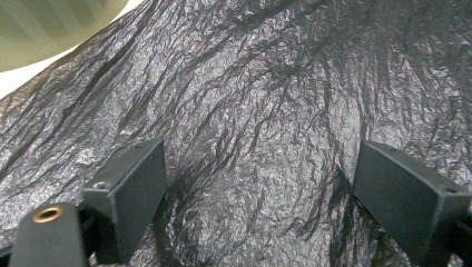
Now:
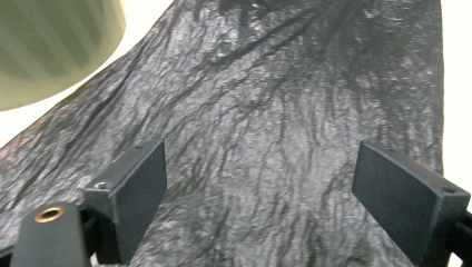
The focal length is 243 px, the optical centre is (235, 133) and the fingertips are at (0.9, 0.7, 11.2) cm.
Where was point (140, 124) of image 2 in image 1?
[153, 88]
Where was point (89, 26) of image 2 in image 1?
out of view
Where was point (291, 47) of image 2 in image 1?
[332, 6]
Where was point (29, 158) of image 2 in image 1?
[18, 125]
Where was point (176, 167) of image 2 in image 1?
[197, 142]
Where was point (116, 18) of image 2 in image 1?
out of view
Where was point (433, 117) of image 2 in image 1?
out of view
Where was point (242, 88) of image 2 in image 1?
[275, 51]
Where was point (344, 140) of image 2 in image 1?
[404, 114]
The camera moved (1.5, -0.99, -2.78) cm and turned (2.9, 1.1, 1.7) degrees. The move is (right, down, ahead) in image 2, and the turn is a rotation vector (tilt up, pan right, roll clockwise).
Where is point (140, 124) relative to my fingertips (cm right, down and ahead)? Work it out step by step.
Match in image 1: (153, 88)
Lens distortion: small
With the camera's turn undone = (153, 88) rotated by (-2.9, -1.1, -1.7) degrees = (147, 103)
Disparity in y = 103 - 124 = -21 px
Pixels from centre = 103 - 133 = -30 px
Depth = (focal length * move down - pixels from centre * move ahead) / disparity = (243 * (-0.99) - (-30) * (-2.78)) / (-21) = (-240.57 - 83.4) / (-21) = -323.97 / (-21) = 15.4 cm
Right of the camera = (x - centre x) * depth / focal length = (140 - 235) * 15.4 / 243 = -6.0 cm
Down from the camera = (y - centre y) * depth / focal length = (124 - 133) * 15.4 / 243 = -0.6 cm
From the fingertips = (right, down, depth) - fingertips = (-6.0, -0.6, 15.4) - (0.9, 0.7, 11.2) = (-6.9, -1.3, 4.2) cm
Between the fingers? no
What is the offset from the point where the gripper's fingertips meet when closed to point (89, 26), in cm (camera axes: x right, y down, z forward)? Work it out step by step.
Match in image 1: out of view, so can't triangulate
Depth by eye: about 17.1 cm
Right of the camera = (x - centre x) * depth / focal length = (89 - 235) * 17.1 / 243 = -10.3 cm
Down from the camera = (y - centre y) * depth / focal length = (26 - 133) * 17.1 / 243 = -7.5 cm
From the fingertips = (right, down, depth) - fingertips = (-10.3, -7.5, 17.1) - (0.9, 0.7, 11.2) = (-11.2, -8.2, 5.9) cm
Between the fingers? no
